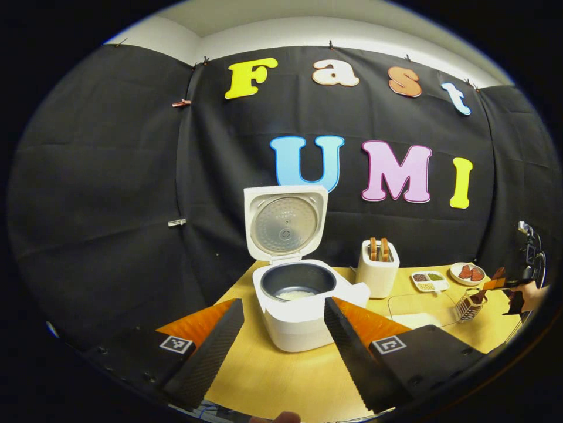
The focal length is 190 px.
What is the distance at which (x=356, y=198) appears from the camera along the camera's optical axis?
789 millimetres

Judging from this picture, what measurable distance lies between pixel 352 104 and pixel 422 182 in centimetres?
52.7

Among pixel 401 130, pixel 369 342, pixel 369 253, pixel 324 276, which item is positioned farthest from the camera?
pixel 401 130

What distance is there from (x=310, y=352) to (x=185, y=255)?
85.2cm

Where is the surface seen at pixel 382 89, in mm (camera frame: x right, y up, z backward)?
(500, 699, -644)

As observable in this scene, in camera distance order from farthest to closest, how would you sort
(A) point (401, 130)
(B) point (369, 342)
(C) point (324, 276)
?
(A) point (401, 130) → (C) point (324, 276) → (B) point (369, 342)

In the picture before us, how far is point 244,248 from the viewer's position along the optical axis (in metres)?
0.956

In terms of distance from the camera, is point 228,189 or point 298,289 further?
point 228,189

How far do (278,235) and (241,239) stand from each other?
45.9 centimetres

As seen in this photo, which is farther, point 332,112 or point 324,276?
point 332,112

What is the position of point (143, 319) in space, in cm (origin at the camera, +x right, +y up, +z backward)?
(-66.1, -57.9, -56.3)

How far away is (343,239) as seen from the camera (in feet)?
2.701

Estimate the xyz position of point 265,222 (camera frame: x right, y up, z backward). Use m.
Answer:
(-0.043, -0.034, -0.520)

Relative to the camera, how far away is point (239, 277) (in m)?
1.010

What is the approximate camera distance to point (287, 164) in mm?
820

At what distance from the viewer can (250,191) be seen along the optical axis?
0.467 metres

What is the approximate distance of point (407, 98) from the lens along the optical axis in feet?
2.063

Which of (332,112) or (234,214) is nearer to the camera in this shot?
(332,112)

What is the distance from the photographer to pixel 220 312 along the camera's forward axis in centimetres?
11.0

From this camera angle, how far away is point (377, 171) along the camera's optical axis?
74.1cm

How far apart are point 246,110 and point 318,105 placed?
1.127ft

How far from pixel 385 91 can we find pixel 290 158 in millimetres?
648

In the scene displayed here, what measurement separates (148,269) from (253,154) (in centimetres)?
79.1
